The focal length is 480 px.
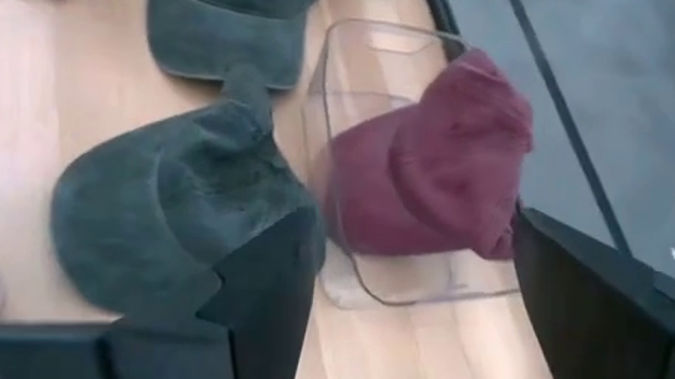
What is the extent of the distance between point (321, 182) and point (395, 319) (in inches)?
5.91

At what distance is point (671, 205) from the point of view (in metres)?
1.973

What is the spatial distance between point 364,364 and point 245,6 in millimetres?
361

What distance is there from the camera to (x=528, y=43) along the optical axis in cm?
201.8

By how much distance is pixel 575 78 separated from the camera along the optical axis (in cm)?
205.3

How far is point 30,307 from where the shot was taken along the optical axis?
36.8 centimetres

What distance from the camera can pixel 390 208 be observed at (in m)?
0.437

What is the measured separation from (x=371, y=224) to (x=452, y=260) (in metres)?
0.119

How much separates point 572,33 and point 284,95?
214.6 cm

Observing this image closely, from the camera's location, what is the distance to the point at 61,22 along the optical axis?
0.449m

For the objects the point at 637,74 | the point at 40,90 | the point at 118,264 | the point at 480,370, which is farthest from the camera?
the point at 637,74

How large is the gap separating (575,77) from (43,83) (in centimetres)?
214.1

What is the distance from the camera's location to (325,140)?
1.659 ft

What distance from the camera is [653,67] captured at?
2.332 meters

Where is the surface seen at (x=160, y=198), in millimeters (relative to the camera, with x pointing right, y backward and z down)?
(-136, -379, 6)

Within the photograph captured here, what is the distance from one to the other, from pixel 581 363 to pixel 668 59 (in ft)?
9.836

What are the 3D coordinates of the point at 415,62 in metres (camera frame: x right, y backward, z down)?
(0.099, -0.593, -0.161)

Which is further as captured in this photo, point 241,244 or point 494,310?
point 494,310

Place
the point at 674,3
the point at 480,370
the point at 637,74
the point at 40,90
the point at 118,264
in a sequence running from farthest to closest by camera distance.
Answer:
the point at 674,3 > the point at 637,74 > the point at 480,370 > the point at 40,90 > the point at 118,264

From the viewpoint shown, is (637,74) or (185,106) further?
(637,74)

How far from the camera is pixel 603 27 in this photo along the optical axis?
2.294 meters

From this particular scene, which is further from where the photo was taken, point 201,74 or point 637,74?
point 637,74

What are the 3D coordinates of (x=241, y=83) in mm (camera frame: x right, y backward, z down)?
(-85, -430, -95)
